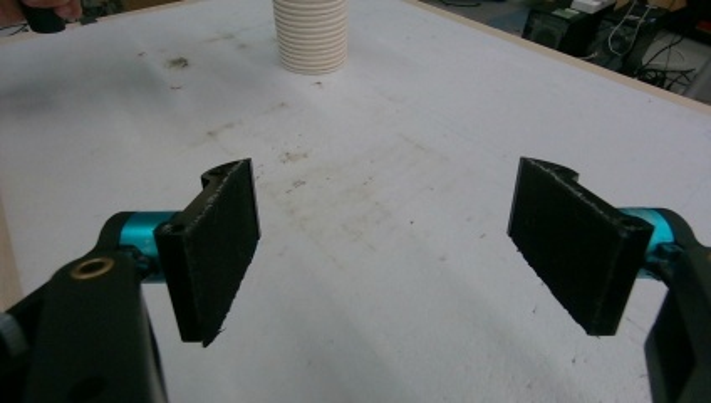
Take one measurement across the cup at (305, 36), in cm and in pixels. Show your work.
Real size ≈ 6.8 cm
Endpoints: (277, 36), (346, 36)
Size in the image = 346 - 277 = 69 px
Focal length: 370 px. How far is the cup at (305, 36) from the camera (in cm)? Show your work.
Depth = focal length · real size / size in the image = 370 · 6.8 / 69 = 36.5 cm
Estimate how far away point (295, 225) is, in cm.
23.0
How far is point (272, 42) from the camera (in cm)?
42.5
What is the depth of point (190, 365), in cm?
16.9
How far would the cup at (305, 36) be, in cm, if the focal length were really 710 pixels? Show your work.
Depth = focal length · real size / size in the image = 710 · 6.8 / 69 = 70.0 cm
